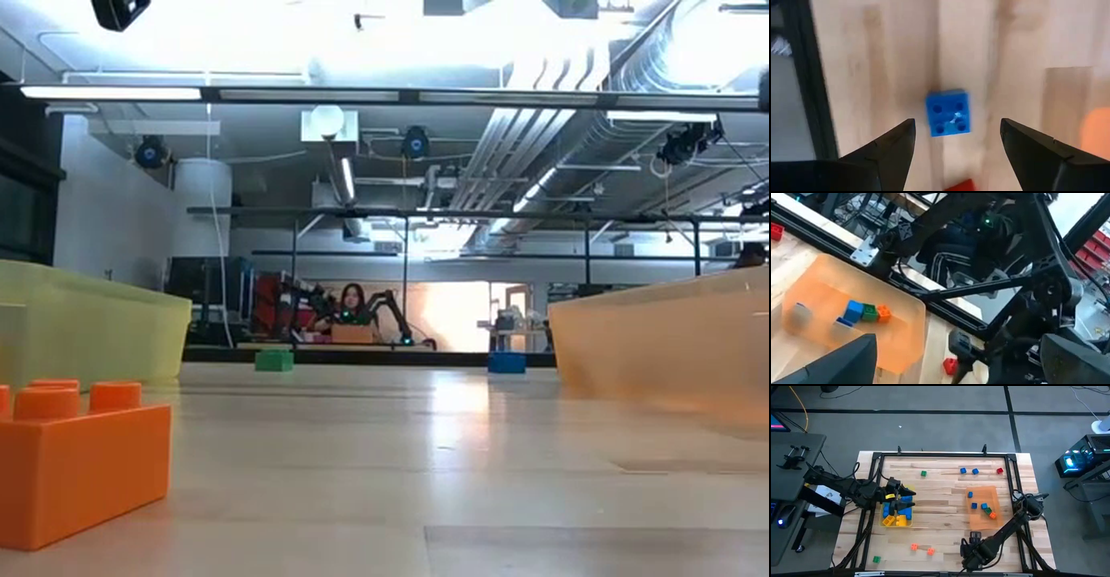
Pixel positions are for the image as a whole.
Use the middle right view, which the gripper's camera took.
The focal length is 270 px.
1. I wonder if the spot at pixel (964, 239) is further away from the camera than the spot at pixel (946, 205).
Yes.
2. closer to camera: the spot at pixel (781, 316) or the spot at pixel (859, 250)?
It's the spot at pixel (781, 316).
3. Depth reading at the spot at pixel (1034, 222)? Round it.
Its depth is about 45 centimeters.
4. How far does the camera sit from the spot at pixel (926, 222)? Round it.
It's about 62 centimeters away.
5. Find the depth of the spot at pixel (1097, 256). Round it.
About 500 centimeters.
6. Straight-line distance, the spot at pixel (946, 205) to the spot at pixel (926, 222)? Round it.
It's about 7 centimeters.
